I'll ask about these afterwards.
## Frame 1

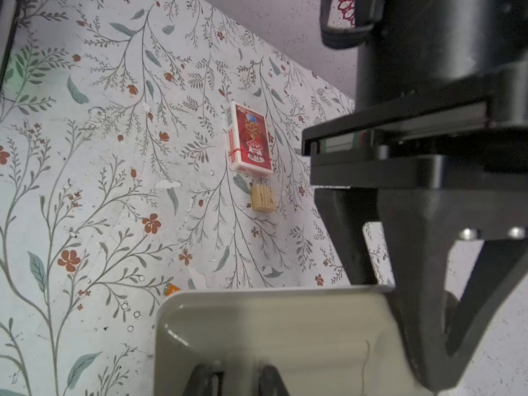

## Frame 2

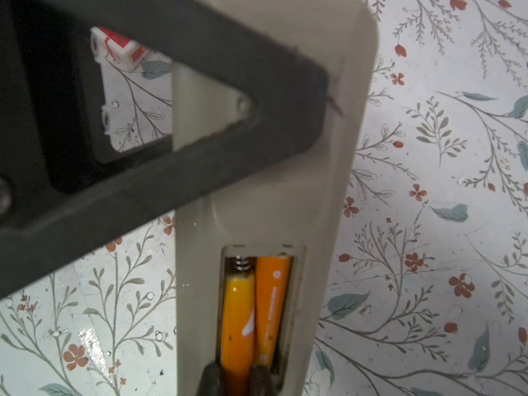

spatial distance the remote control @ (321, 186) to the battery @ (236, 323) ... 4 cm
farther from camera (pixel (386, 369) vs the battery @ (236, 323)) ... pixel (386, 369)
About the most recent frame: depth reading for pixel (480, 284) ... 22 cm
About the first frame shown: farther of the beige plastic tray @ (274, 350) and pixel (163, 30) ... pixel (163, 30)
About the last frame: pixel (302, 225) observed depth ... 8 cm
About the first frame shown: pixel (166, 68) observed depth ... 36 cm
